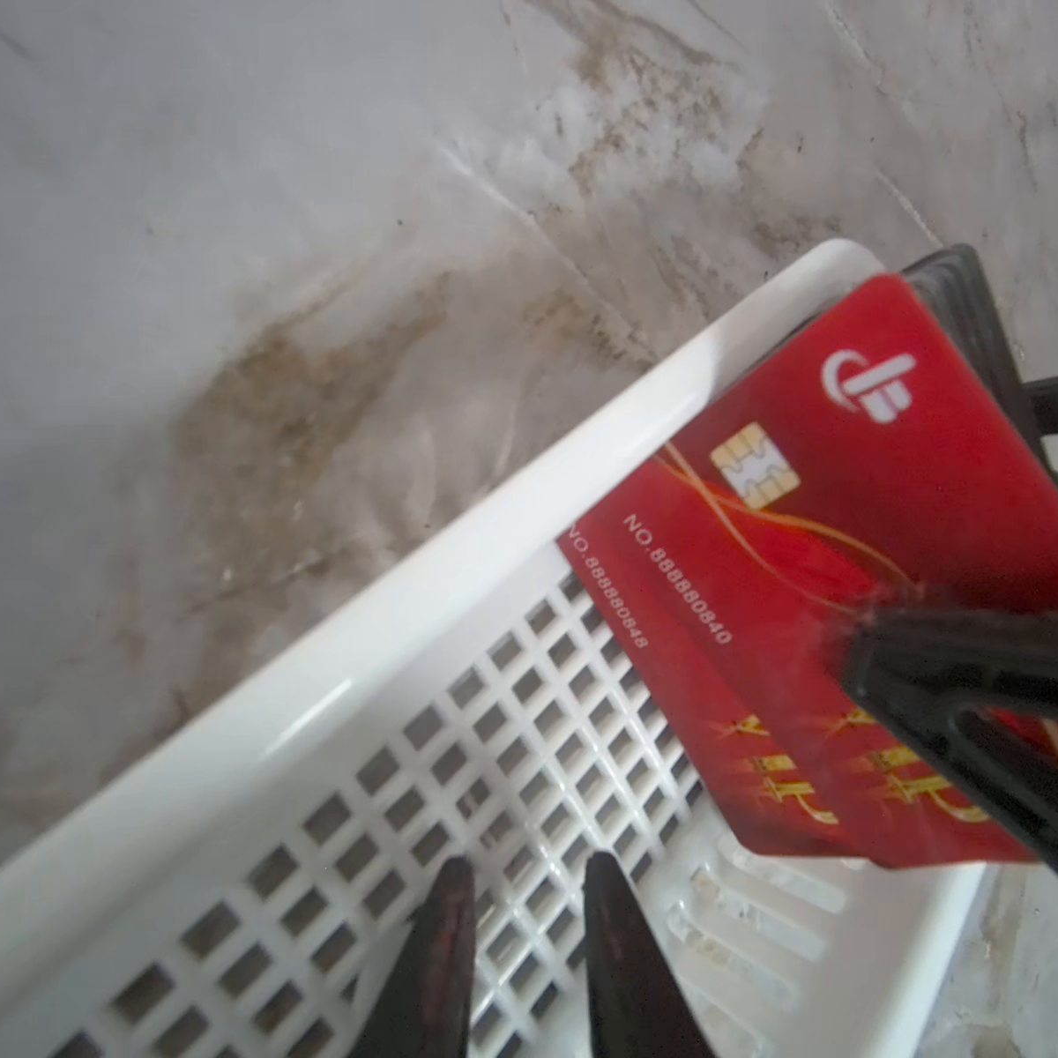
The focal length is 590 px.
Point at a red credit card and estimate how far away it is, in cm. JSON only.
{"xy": [853, 487], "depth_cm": 7.6}
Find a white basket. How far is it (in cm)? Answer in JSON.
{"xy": [196, 927], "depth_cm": 7.7}
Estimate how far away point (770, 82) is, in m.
0.161
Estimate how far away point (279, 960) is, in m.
0.081
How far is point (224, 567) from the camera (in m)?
0.082
